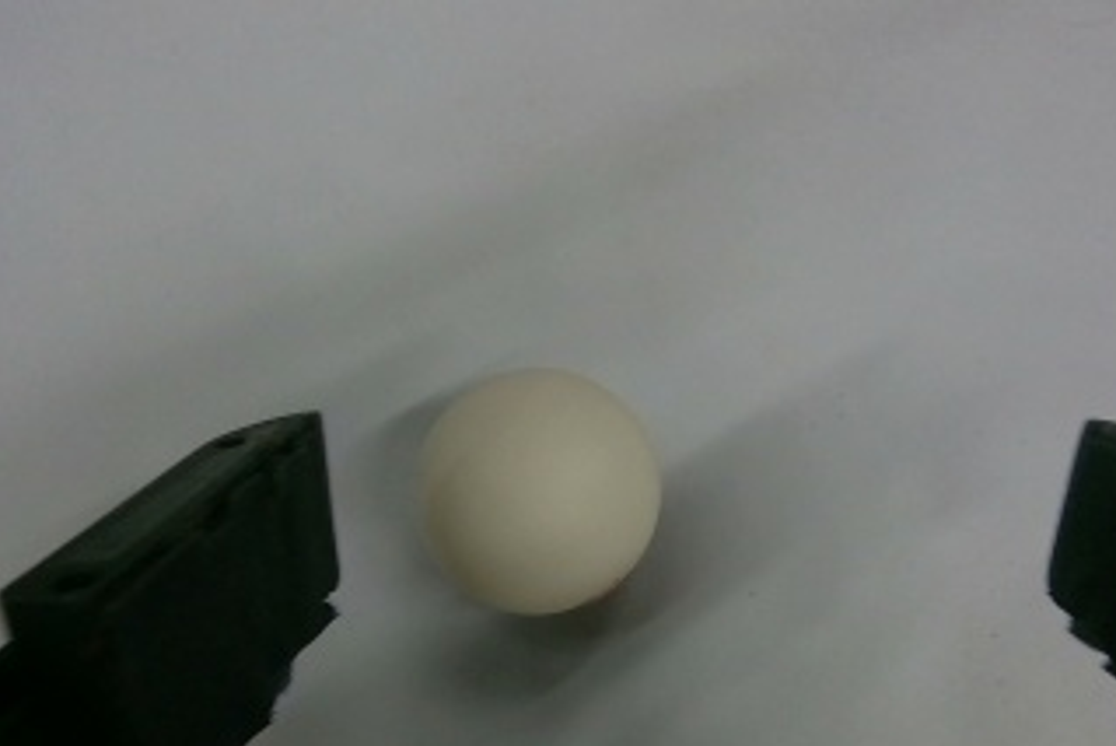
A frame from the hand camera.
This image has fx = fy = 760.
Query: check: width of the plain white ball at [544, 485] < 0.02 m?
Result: No.
